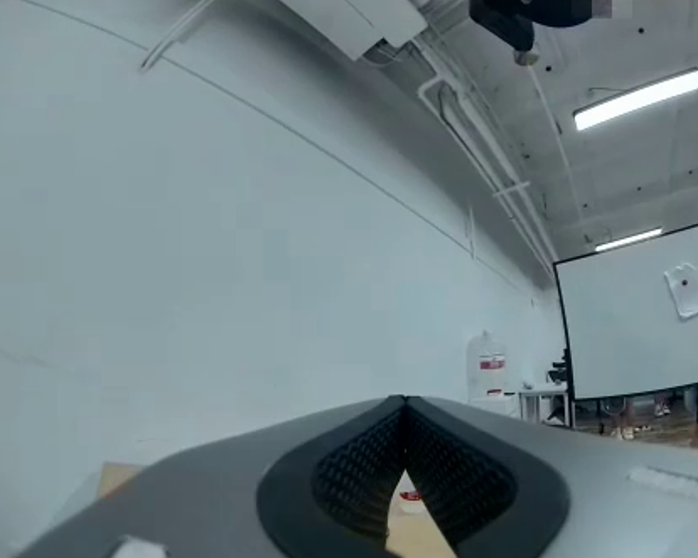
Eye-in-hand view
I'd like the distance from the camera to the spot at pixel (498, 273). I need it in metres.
2.44m
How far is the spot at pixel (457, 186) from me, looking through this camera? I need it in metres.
2.22m
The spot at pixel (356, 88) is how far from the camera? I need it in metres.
1.50m
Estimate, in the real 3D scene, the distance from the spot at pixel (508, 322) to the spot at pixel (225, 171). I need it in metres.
2.76m
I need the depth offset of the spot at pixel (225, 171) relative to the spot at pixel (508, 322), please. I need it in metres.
-1.51m
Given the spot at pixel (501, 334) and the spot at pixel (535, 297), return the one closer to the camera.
the spot at pixel (501, 334)
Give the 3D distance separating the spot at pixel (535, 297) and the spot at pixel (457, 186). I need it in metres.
2.66m
